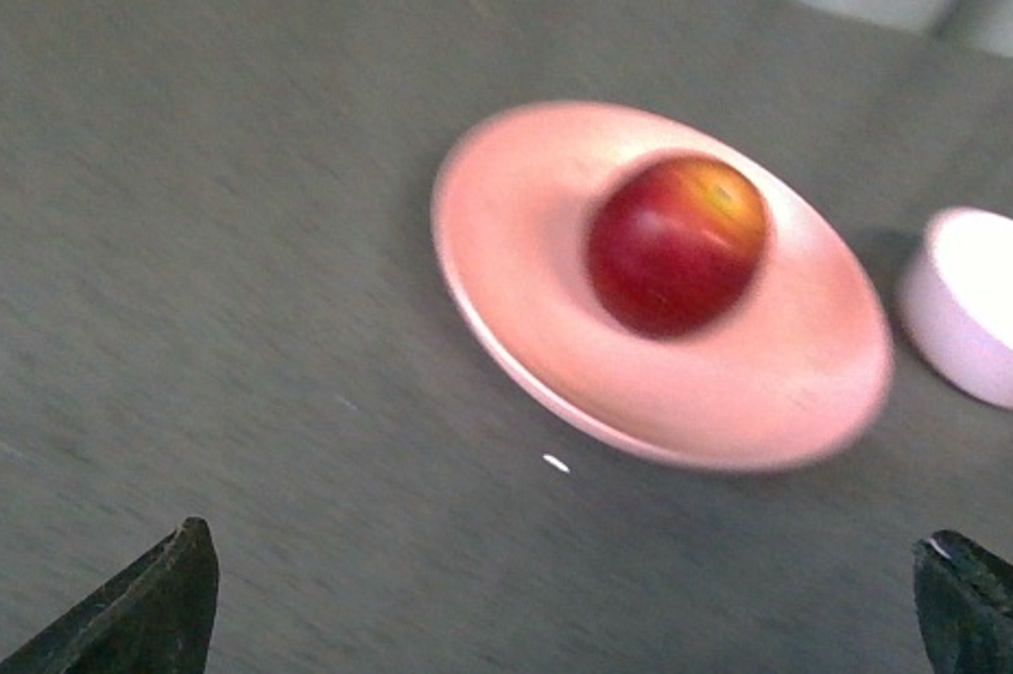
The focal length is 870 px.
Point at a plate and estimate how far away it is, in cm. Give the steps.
Location: (778, 384)
Endpoints: (438, 179), (883, 402)
Apparent span = sqrt((883 - 438)**2 + (402 - 179)**2) = 498 px
True span ~ 22.0 cm
Distance from the camera = focal length * true span / apparent span = 870 * 22.0 / 498 = 38.4 cm
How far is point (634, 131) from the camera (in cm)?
47.4
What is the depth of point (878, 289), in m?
0.478
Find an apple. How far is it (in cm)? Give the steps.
Location: (677, 236)
Endpoints: (608, 311), (744, 175)
Apparent span = sqrt((744 - 608)**2 + (311 - 175)**2) = 192 px
True span ~ 8.2 cm
Distance from the camera = focal length * true span / apparent span = 870 * 8.2 / 192 = 37.2 cm
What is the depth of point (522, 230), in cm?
42.4
